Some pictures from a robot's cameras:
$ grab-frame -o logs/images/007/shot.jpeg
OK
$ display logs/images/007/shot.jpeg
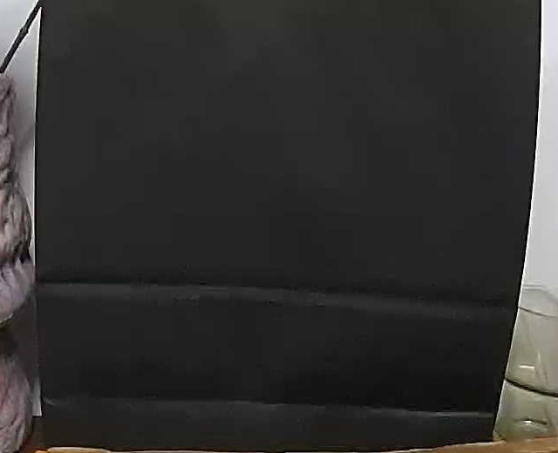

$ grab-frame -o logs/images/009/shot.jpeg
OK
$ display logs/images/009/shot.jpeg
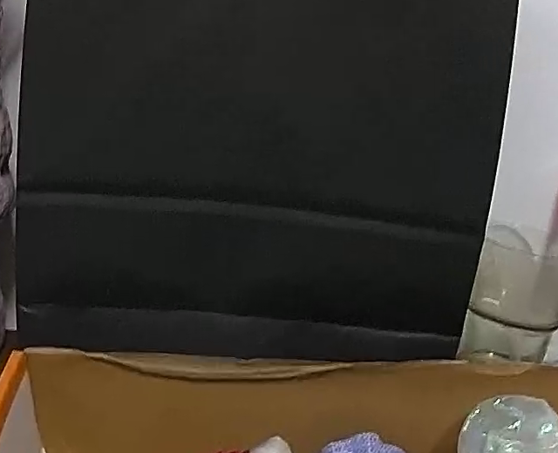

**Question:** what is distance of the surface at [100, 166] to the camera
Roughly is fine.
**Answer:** ~13 in

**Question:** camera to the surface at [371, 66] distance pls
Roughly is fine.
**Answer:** ~13 in

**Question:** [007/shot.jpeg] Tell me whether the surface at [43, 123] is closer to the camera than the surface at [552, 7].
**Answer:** Yes

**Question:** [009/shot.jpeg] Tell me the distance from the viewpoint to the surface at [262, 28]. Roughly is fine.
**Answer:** ~13 in

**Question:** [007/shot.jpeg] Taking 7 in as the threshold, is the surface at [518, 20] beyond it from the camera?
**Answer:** Yes

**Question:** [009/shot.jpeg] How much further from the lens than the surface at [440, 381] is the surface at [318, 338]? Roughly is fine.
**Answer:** ~2 in

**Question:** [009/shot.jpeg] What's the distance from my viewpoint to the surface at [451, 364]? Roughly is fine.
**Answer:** ~12 in

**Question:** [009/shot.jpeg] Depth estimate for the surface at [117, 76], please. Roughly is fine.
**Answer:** ~13 in

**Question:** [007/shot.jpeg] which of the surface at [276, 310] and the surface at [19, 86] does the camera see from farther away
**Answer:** The surface at [19, 86]

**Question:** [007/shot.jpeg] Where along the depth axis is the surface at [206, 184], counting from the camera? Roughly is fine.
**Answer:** ~13 in

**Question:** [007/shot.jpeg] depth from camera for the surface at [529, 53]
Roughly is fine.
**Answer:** ~12 in

